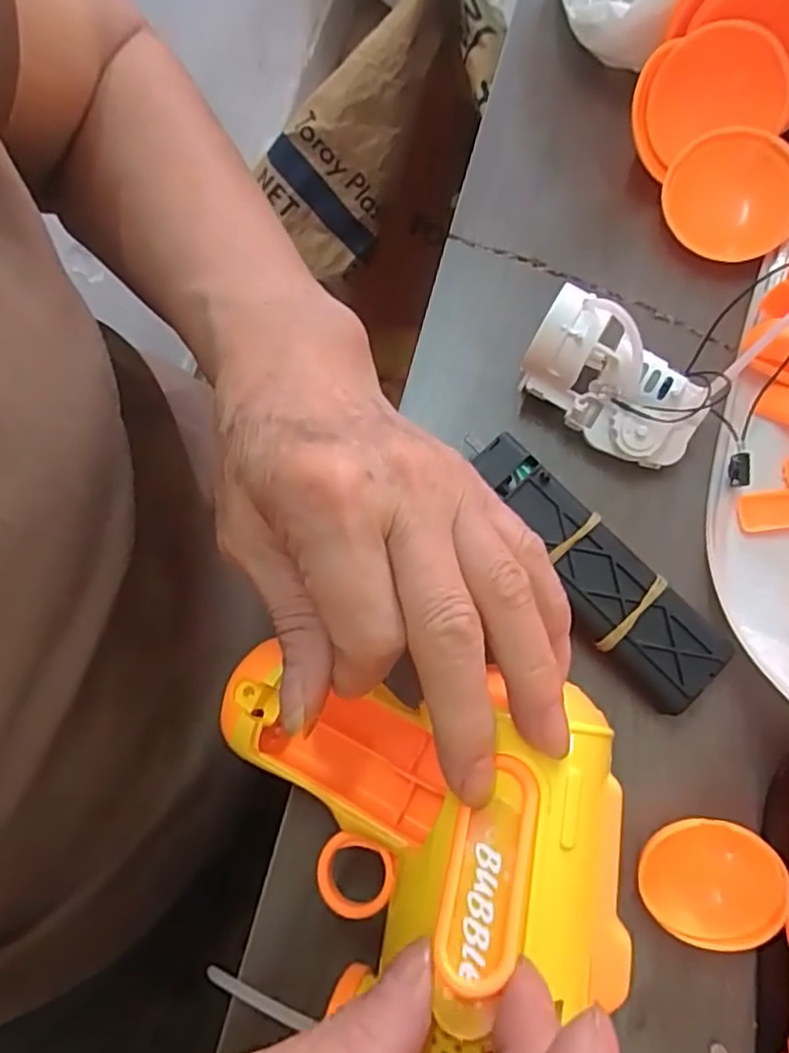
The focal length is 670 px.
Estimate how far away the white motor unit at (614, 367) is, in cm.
24.8
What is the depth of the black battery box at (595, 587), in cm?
23.9
